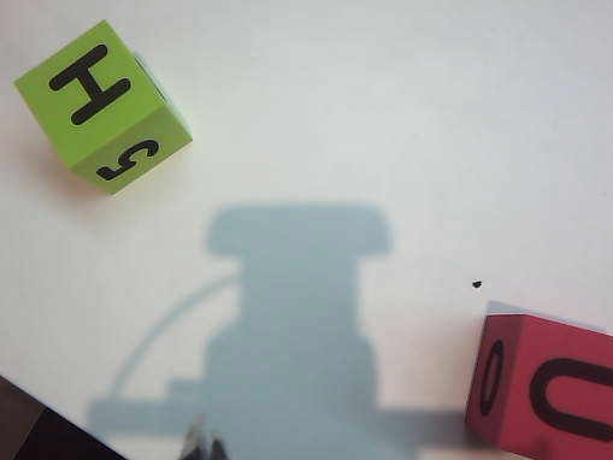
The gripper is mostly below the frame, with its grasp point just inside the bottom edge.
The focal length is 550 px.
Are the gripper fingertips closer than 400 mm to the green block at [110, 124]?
yes
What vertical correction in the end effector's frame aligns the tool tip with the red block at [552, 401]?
down: 73 mm
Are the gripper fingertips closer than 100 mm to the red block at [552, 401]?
no
